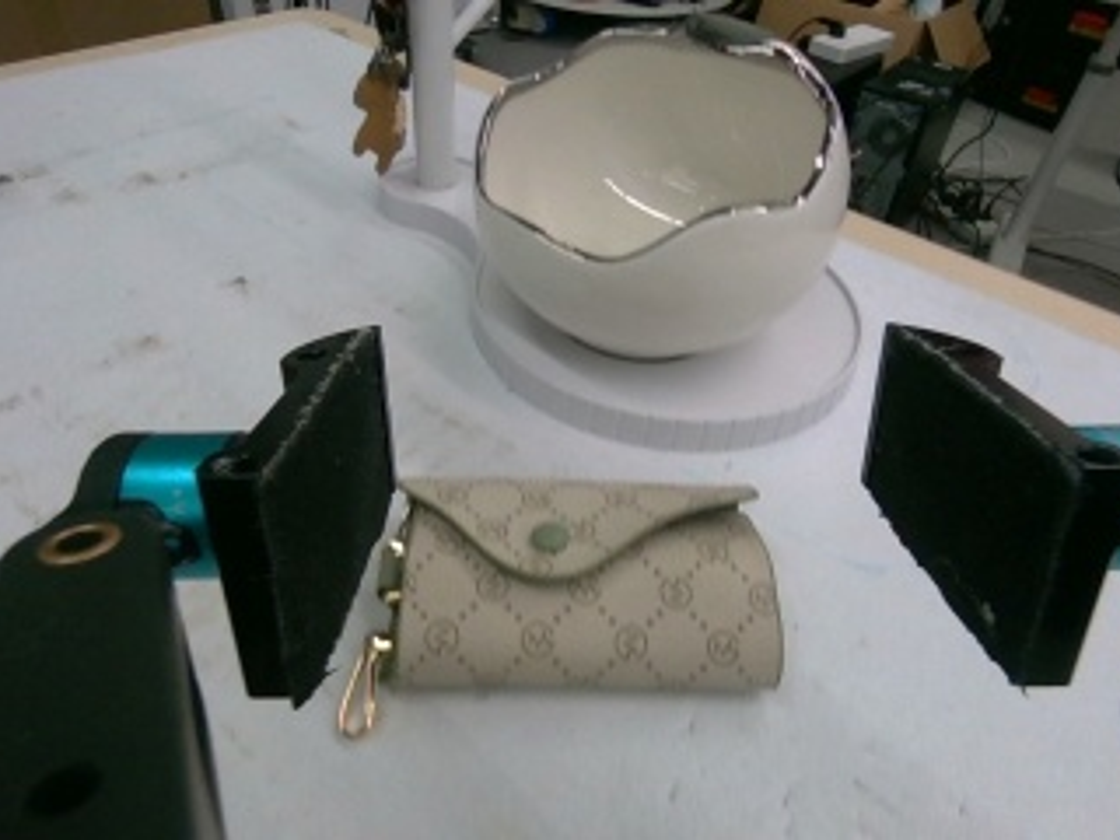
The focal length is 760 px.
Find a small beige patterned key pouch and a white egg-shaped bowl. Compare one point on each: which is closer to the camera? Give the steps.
Small beige patterned key pouch: at (589, 589), depth: about 19.9 cm
White egg-shaped bowl: at (652, 194), depth: about 32.5 cm
Depths: 19.9 < 32.5
Closer to the camera: small beige patterned key pouch
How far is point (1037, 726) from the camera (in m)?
0.208
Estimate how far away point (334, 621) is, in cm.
9.1
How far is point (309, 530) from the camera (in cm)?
8.4
